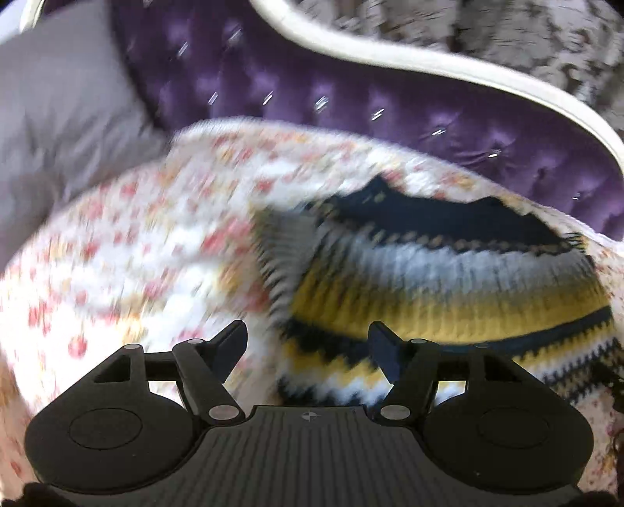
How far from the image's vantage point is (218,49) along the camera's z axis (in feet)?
1.188

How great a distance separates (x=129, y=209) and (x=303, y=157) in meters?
0.229

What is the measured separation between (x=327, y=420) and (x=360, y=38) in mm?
494

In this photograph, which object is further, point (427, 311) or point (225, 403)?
point (427, 311)

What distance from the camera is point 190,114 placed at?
0.434m

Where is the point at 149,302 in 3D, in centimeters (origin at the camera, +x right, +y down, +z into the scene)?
(-13.4, 3.5, 21.6)

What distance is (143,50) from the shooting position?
1.094 feet

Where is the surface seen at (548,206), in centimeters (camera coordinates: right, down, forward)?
(39.2, -9.1, 35.0)

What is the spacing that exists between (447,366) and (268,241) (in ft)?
0.620

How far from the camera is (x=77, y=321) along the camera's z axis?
0.640ft

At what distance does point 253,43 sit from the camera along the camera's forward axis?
36.1 cm

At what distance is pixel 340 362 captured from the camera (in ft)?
0.616

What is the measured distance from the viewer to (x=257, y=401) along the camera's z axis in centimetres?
17.7

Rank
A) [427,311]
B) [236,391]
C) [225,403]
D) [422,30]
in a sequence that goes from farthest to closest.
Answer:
[422,30] > [427,311] > [236,391] > [225,403]

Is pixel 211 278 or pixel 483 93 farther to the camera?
pixel 483 93

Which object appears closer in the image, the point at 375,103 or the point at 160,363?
the point at 160,363

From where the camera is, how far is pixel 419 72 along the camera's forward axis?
34.0cm

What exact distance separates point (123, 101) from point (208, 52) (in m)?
0.170

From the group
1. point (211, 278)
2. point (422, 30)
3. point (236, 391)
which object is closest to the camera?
point (236, 391)

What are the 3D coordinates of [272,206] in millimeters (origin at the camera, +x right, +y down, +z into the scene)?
(-39, -58, 299)

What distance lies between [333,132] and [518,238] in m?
0.298

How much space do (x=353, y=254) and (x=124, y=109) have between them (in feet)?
1.162

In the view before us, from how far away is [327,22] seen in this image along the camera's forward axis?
347mm
